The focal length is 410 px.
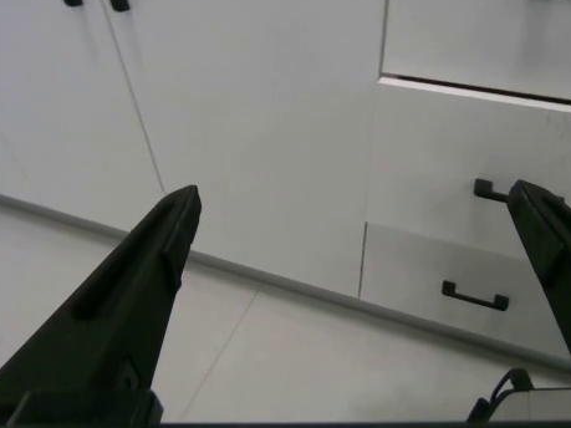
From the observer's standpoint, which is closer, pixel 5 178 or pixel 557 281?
pixel 557 281

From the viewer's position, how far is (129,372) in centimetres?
8.7

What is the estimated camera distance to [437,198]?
0.515m

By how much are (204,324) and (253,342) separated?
112mm

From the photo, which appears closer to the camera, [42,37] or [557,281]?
[557,281]

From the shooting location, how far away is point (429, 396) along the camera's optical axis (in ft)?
2.269

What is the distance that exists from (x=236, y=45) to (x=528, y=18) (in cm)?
33.7

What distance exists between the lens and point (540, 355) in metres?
0.694

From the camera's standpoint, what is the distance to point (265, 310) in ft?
2.809

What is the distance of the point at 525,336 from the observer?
617 millimetres

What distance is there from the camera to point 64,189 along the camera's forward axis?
942 mm

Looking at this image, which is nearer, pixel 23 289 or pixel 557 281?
pixel 557 281

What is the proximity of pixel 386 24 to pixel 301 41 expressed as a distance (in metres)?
0.104

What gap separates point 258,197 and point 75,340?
0.607 m

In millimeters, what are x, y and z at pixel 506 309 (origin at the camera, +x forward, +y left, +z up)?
(598, -344, -148)

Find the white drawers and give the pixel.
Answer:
(530, 174)

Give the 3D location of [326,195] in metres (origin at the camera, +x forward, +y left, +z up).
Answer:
(0.614, -0.064, 0.027)

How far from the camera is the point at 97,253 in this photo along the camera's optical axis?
1.023m
